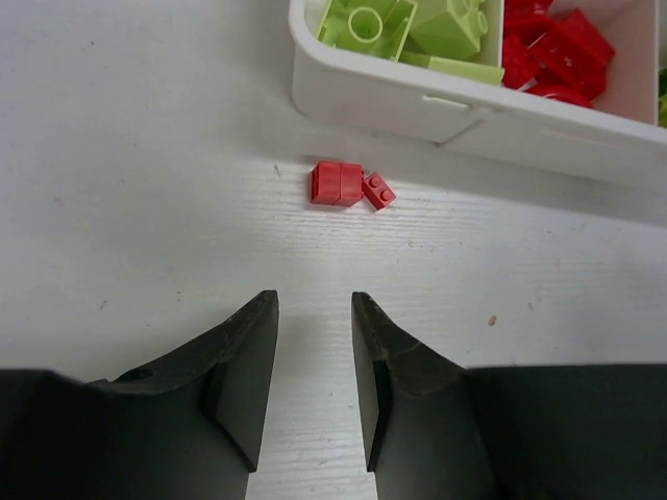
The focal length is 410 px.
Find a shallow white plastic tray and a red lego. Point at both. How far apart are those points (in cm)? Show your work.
Shallow white plastic tray: at (612, 143), depth ≈ 16.8 cm
Red lego: at (378, 193), depth ≈ 18.8 cm
Difference in the image plane ≈ 9.7 cm
Depth difference = 18.8 - 16.8 = 2.0 cm
Straight-line distance = √(difference in the image plane² + depth difference²) = √(9.7² + 2.0²) = 9.9 cm
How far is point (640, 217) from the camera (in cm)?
23.9
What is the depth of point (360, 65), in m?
0.132
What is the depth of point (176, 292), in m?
0.171
